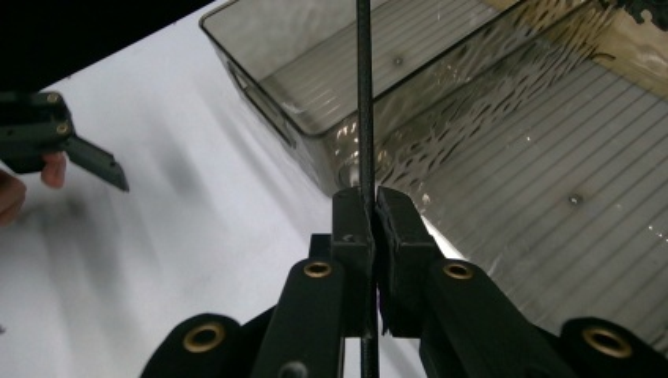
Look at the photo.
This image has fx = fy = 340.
Could you estimate how far the bin at (504, 181) is from the camera?
Answer:
It's 9.2 in away.
What's the camera depth reading for the surface at (189, 151)?
Answer:
Depth: 11.6 in.
Tell me the distance between the camera and the surface at (279, 292).
Answer:
8.8 in.
what is distance of the surface at (588, 314) to the camera
Answer:
Roughly 7.4 in from the viewpoint.
Tell me the distance from the viewpoint to the surface at (561, 207).
Answer:
Close to 8.7 in.
